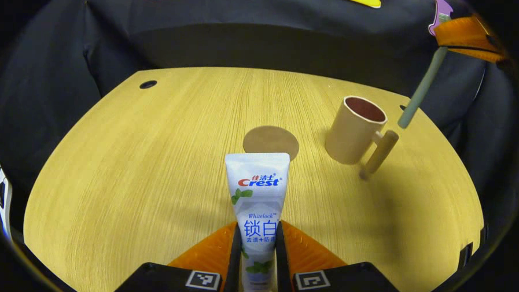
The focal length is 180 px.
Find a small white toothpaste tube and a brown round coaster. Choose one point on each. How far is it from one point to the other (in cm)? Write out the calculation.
Small white toothpaste tube: pixel (256, 170), depth ≈ 11.0 cm
Brown round coaster: pixel (269, 139), depth ≈ 27.5 cm
Gap in the image plane ≈ 3.5 cm
Depth gap = 27.5 - 11.0 = 16.5 cm
Straight-line distance = √(gap in the image plane² + depth gap²) = √(3.5² + 16.5²) = 16.9 cm
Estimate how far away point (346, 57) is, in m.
0.444
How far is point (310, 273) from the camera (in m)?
0.066
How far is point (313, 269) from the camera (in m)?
0.074
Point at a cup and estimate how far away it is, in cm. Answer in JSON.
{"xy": [359, 121], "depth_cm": 20.5}
